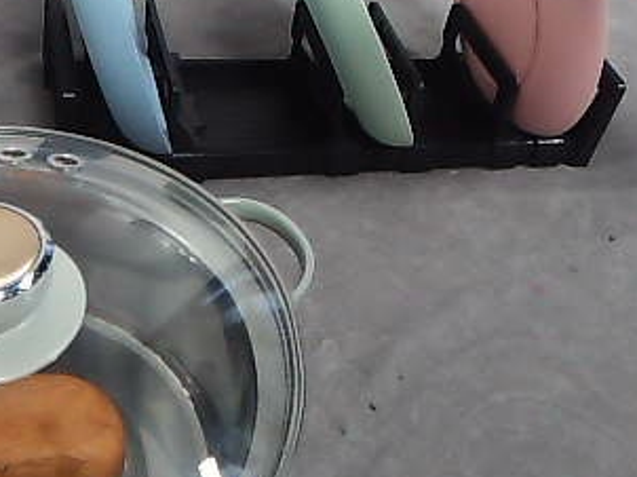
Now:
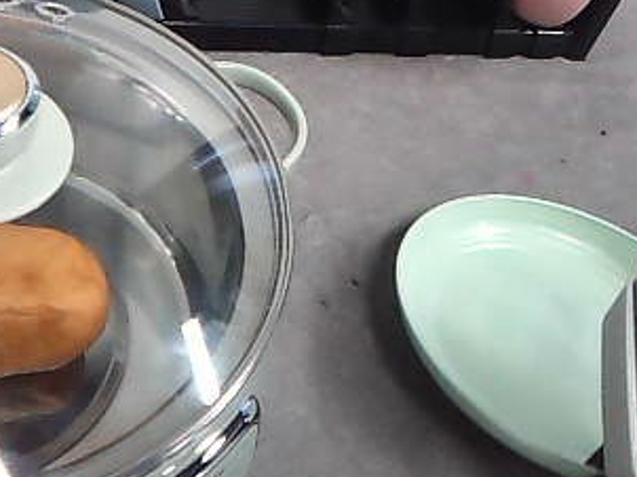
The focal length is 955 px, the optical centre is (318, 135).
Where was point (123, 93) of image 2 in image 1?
[134, 233]
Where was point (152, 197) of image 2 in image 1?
[167, 333]
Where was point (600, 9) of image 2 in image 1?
[598, 116]
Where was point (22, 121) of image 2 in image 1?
[36, 277]
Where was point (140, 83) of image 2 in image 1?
[149, 223]
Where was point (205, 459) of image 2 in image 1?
out of view
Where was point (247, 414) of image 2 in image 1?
out of view
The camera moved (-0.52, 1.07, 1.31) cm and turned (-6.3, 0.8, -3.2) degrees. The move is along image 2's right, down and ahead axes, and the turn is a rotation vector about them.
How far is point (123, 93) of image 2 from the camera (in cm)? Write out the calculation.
In image 1: (134, 233)
Lens distortion: small
Corrected for the turn = (134, 233) rotated by (6.3, -0.8, 3.2) degrees = (119, 117)
Disparity in y = 117 - 93 = 24 px
Pixels from centre = 117 - 135 = -18 px
Depth = (focal length * move down - pixels from centre * move ahead) / disparity = (955 * 1.07 - (-18) * 1.31) / 24 = (1021.85 - (-23.58)) / 24 = 1045.43 / 24 = 43.6 cm
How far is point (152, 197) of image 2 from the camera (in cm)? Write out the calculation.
In image 1: (167, 333)
Lens distortion: small
Corrected for the turn = (167, 333) rotated by (6.3, -0.8, 3.2) degrees = (148, 217)
Disparity in y = 217 - 197 = 20 px
Pixels from centre = 217 - 135 = 82 px
Depth = (focal length * move down - pixels from centre * move ahead) / disparity = (955 * 1.07 - 82 * 1.31) / 20 = (1021.85 - 107.42) / 20 = 914.43 / 20 = 45.7 cm
